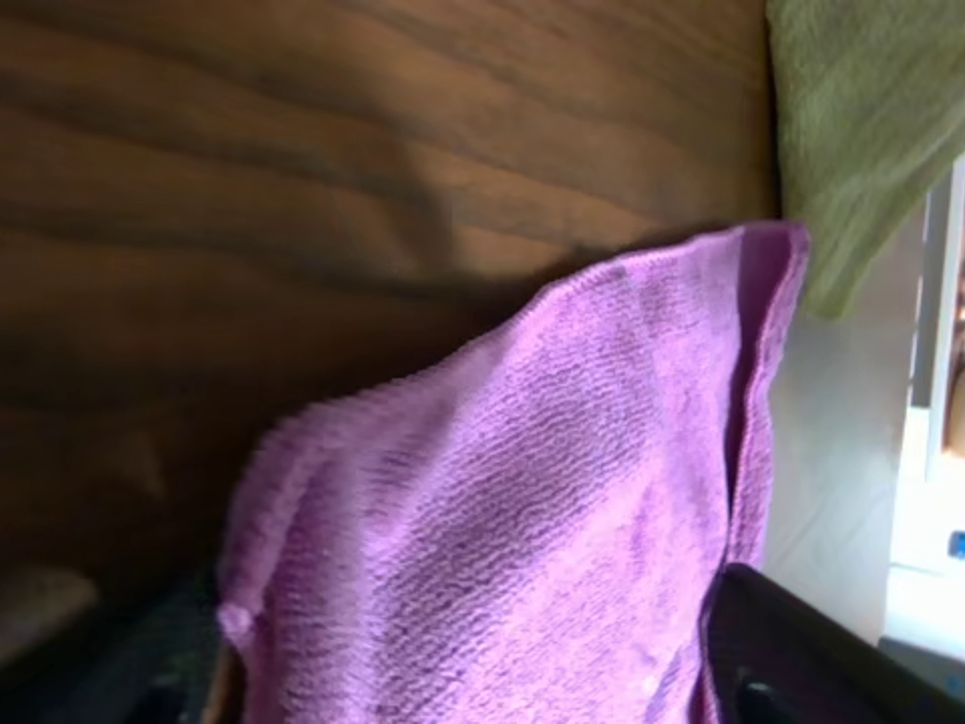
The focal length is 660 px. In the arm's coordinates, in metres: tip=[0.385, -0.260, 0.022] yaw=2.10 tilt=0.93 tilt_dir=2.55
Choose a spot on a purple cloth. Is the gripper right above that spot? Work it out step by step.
Purple cloth: pixel (495, 513)
Where the gripper would land: (372, 563)
Gap right in the picture ~ 0.034 m
Gap up in the picture ~ 0.000 m
Picture right, in the arm's axes = (cos(yaw), sin(yaw)) = (cos(2.10), sin(2.10)) = (-0.505, 0.863)
Picture up, in the arm's axes = (-sin(yaw), cos(yaw)) = (-0.863, -0.505)
Move = gap right * picture right + gap up * picture up = 0.034 * (-0.505, 0.863) + 0.000 * (-0.863, -0.505) = (-0.017, 0.029) m
New position = tip + move = (0.385, -0.260) + (-0.017, 0.029) = (0.368, -0.231) m
Distance to move = sqrt((-0.017)**2 + 0.029**2) = 0.034 m
Lined up (within 0.02 m)? 0.034 >= 0.02, so no
